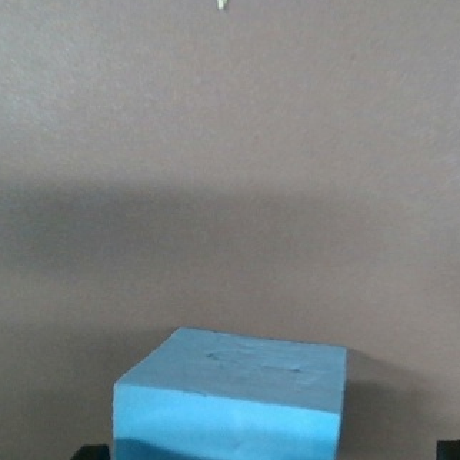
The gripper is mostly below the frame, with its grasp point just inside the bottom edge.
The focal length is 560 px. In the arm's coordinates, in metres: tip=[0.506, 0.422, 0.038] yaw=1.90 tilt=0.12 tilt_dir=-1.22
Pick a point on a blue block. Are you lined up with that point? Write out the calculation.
Blue block: pixel (227, 419)
Where the gripper would land: (275, 457)
Offset right in the image ≈ -0.009 m
Offset up in the image ≈ 0.020 m
Image right, in the arm's axes = (cos(yaw), sin(yaw)) = (cos(1.90), sin(1.90)) = (-0.323, 0.946)
Image up, in the arm's axes = (-sin(yaw), cos(yaw)) = (-0.946, -0.323)
Move = offset right × image right + offset up × image up = -0.009 × (-0.323, 0.946) + 0.020 × (-0.946, -0.323) = (-0.016, -0.015) m
New position = tip + move = (0.506, 0.422) + (-0.016, -0.015) = (0.490, 0.407) m
Length of the move = √((-0.016)² + (-0.015)²) = 0.022 m
Lined up (within 0.02 m)? 0.022 ≥ 0.02, so no
